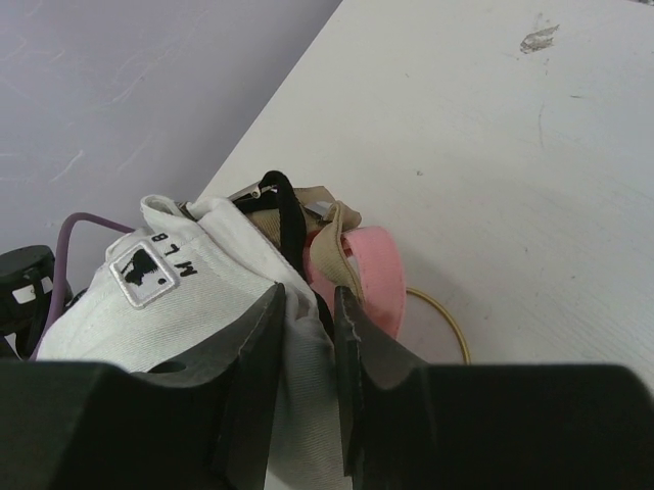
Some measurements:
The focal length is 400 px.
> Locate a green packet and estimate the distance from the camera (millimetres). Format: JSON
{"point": null, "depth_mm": null}
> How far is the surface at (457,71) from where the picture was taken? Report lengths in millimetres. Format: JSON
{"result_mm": 371}
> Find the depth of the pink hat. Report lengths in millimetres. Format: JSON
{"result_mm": 147}
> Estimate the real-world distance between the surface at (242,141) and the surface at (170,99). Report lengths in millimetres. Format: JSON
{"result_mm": 106}
